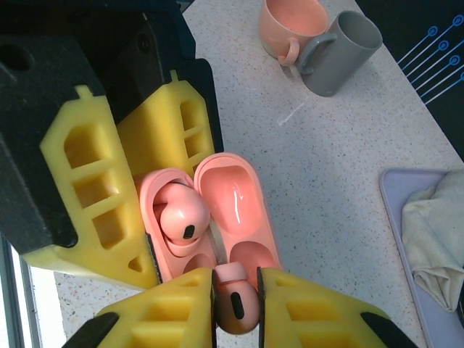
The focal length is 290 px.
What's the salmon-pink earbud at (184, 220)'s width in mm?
15 millimeters
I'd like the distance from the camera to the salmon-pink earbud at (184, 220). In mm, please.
82 millimeters
